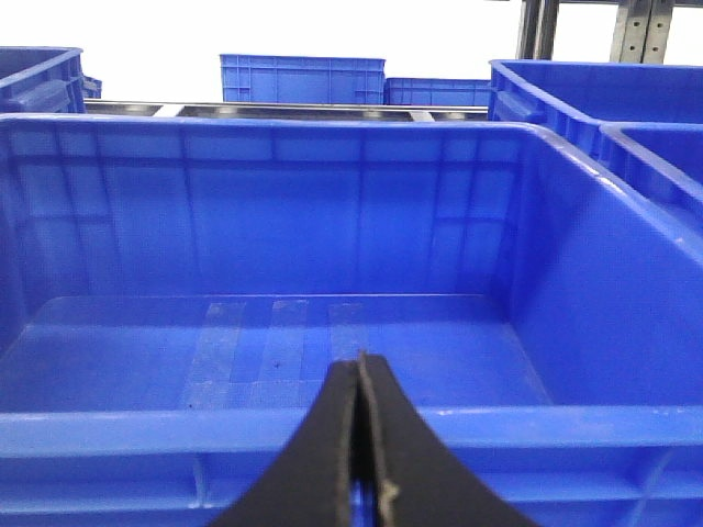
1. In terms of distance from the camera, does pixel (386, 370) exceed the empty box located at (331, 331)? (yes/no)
No.
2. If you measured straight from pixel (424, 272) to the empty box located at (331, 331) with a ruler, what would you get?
95 mm.
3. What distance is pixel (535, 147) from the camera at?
391 mm.
